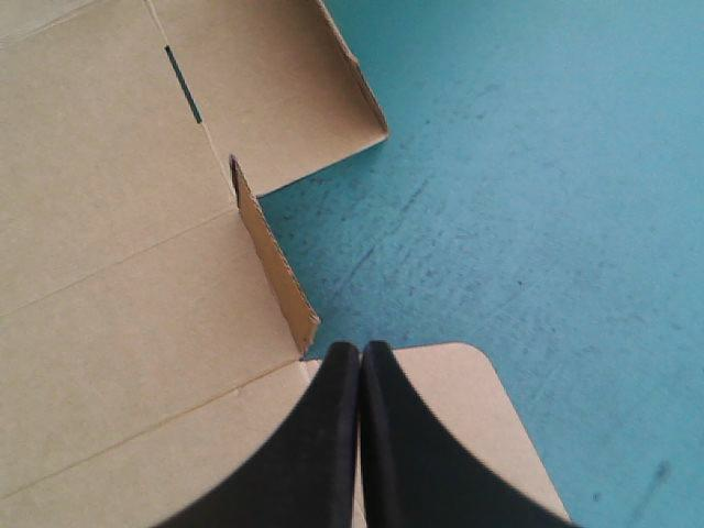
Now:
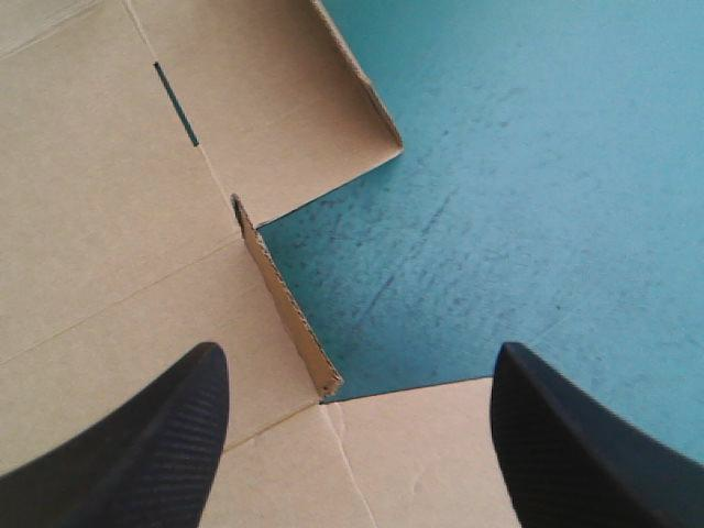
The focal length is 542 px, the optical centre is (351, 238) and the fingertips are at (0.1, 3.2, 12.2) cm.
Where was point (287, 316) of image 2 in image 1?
[275, 276]
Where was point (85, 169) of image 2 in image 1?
[96, 140]
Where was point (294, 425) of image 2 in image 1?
[275, 379]
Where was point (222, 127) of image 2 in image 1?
[224, 107]
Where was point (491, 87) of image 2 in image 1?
[470, 83]
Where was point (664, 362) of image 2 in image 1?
[612, 335]
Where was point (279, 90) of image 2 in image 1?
[278, 76]
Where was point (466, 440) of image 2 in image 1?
[430, 398]
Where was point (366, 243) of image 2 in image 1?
[350, 218]
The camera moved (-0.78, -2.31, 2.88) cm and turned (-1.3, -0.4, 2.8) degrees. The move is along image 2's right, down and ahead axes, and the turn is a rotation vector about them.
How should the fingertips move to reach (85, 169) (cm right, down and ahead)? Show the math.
In image 1: (96, 140)
Lens distortion: small
Corrected for the turn = (96, 140) rotated by (1.3, 0.4, -2.8) degrees = (95, 140)
Disparity in y = 140 - 169 = -29 px
Pixels from centre = 140 - 238 = -98 px
Depth = (focal length * move down - pixels from centre * move ahead) / disparity = (542 * (-2.31) - (-98) * 2.88) / (-29) = (-1252.02 - (-282.24)) / (-29) = -969.78 / (-29) = 33.4 cm
Right of the camera ~ -16.2 cm
Down from the camera ~ -4.2 cm
From the fingertips = (right, down, depth) - fingertips = (-16.2, -4.2, 33.4) - (0.1, 3.2, 12.2) = (-16.3, -7.4, 21.2) cm
Is that point where the fingertips would close? no
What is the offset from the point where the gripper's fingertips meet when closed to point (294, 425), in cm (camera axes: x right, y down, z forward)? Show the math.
In image 1: (275, 379)
Lens distortion: small
Corrected for the turn = (275, 379) rotated by (1.3, 0.4, -2.8) degrees = (286, 369)
Disparity in y = 369 - 425 = -56 px
Pixels from centre = 369 - 238 = 131 px
Depth = (focal length * move down - pixels from centre * move ahead) / disparity = (542 * (-2.31) - 131 * 2.88) / (-56) = (-1252.02 - 377.28) / (-56) = -1629.3 / (-56) = 29.1 cm
Right of the camera = (x - centre x) * depth / focal length = (294 - 351) * 29.1 / 542 = -3.1 cm
Down from the camera = (y - centre y) * depth / focal length = (425 - 238) * 29.1 / 542 = 10.0 cm
From the fingertips = (right, down, depth) - fingertips = (-3.1, 10.0, 29.1) - (0.1, 3.2, 12.2) = (-3.2, 6.8, 16.9) cm
Is that point where the fingertips would close? no
